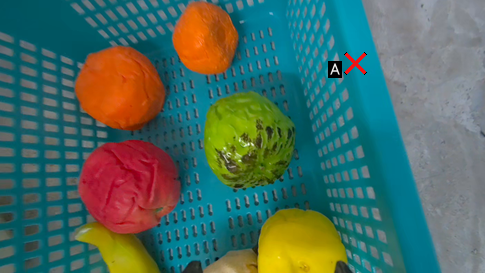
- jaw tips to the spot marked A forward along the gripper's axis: 60 mm
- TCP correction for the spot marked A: right 45 mm and up 66 mm
